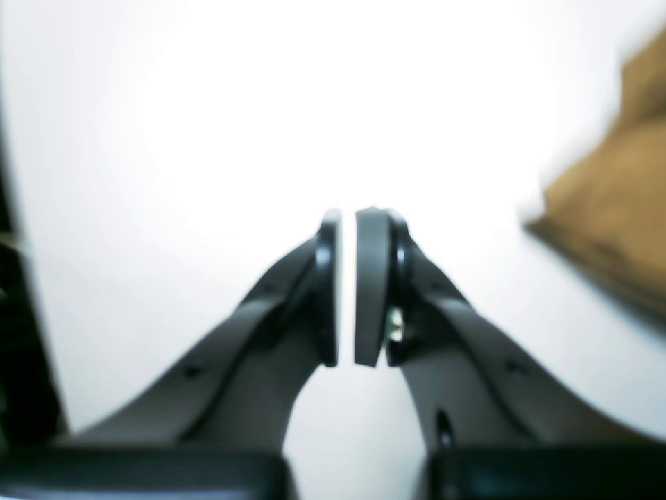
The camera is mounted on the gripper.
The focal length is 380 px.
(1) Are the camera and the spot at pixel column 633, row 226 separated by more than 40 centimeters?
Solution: no
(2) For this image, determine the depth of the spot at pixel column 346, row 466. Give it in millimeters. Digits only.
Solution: 227
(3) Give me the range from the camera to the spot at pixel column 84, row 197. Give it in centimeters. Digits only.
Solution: 32.6
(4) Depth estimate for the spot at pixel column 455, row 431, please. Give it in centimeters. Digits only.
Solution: 7.1
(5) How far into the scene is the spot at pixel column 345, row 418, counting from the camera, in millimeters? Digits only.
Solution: 227
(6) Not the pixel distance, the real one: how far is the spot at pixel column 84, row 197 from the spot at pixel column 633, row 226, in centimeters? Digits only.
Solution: 38.1
